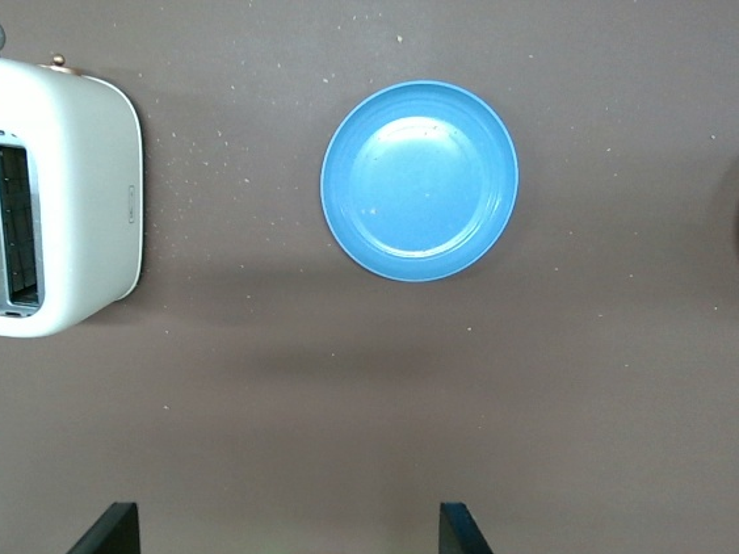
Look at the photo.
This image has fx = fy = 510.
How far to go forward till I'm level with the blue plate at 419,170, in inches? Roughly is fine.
About 15 in
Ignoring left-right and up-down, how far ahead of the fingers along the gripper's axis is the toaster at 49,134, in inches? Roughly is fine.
About 9 in
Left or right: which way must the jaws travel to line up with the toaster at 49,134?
Left
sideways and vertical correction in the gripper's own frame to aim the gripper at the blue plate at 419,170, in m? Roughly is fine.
Right: 0.11 m, up: 0.19 m
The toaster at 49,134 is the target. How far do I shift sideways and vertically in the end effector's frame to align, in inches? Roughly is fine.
Left: 8 in, up: 7 in
